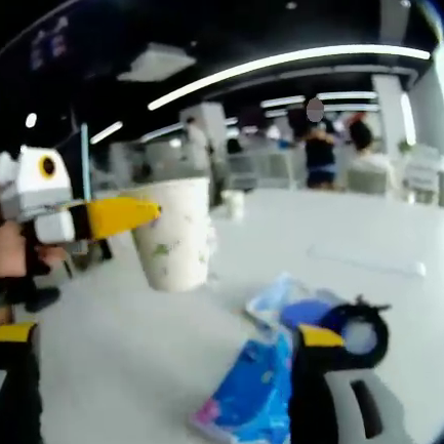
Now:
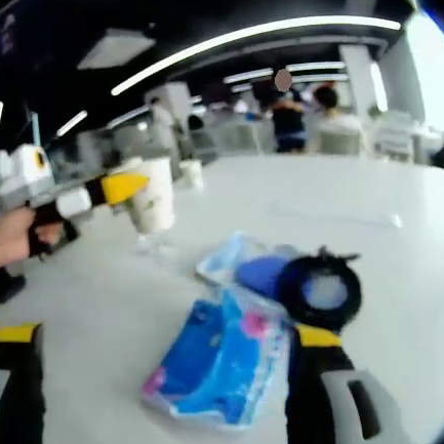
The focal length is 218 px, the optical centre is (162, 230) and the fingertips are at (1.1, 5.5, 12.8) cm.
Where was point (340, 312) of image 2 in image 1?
[369, 357]
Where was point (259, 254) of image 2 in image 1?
[302, 298]
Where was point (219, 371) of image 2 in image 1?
[271, 406]
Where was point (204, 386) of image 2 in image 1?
[257, 418]
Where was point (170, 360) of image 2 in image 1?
[223, 393]
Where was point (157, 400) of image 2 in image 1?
[213, 431]
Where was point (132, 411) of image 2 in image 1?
[180, 437]
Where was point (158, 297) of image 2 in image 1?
[205, 331]
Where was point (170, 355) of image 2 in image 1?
[222, 388]
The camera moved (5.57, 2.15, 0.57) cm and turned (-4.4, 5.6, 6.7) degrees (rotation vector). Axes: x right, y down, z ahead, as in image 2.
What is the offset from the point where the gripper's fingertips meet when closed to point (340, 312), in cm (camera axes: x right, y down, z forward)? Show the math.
Match in image 1: (369, 357)
Lens distortion: too large to triangulate
Estimated depth ≈ 14.6 cm
Right of the camera ≈ 17.2 cm
Down from the camera ≈ 7.9 cm
Offset = (right, down, depth) − fingertips = (17.2, 7.9, 14.6) − (1.1, 5.5, 12.8) = (16.1, 2.4, 1.8) cm
If I closed now, would that point be between the fingertips? no
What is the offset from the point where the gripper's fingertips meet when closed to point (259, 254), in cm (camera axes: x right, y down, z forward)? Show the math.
Match in image 1: (302, 298)
Lens distortion: too large to triangulate
Estimated depth ≈ 29.7 cm
Right of the camera ≈ 14.4 cm
Down from the camera ≈ 3.5 cm
Offset = (right, down, depth) − fingertips = (14.4, 3.5, 29.7) − (1.1, 5.5, 12.8) = (13.3, -2.0, 16.9) cm
If I closed now, would that point be between the fingertips? no
